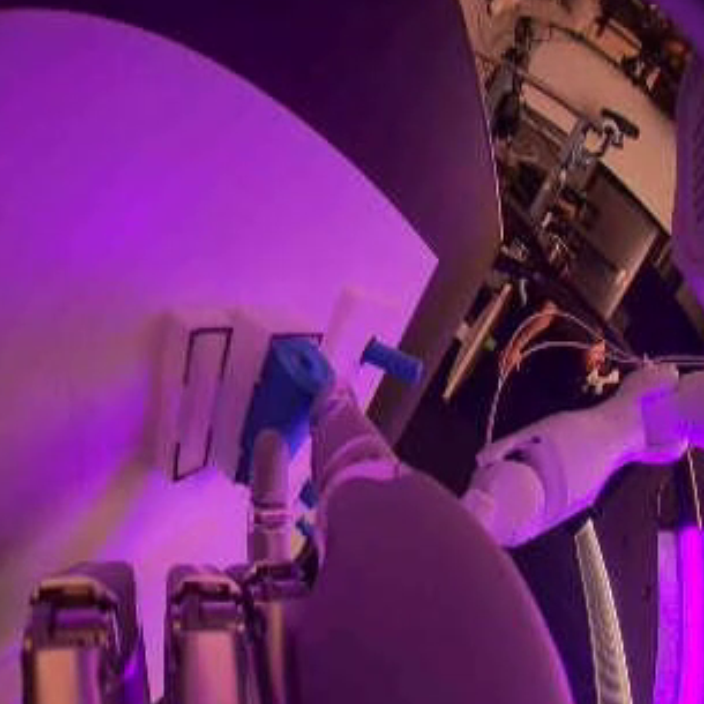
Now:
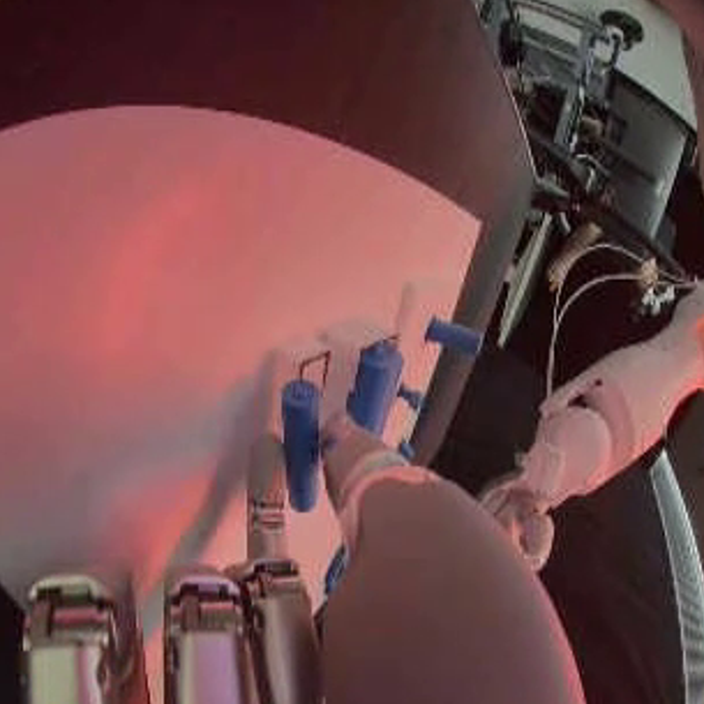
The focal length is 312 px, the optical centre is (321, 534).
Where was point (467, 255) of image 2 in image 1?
[420, 288]
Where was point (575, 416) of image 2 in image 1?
[511, 469]
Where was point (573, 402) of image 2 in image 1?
[510, 455]
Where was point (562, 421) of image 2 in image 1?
[497, 472]
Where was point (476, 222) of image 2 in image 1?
[433, 257]
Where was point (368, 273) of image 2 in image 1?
[299, 261]
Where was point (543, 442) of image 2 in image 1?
[476, 489]
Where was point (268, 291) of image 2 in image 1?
[169, 241]
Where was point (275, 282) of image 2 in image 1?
[179, 232]
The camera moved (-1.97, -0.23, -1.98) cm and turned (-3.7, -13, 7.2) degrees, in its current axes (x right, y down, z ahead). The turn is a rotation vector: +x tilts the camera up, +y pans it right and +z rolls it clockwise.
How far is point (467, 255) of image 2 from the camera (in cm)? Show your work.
Match in image 1: (420, 288)
Lens distortion: too large to triangulate
Depth by eye ≈ 24.0 cm
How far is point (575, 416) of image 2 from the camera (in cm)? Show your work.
Match in image 1: (511, 469)
Lens distortion: too large to triangulate
Depth by eye ≈ 30.8 cm
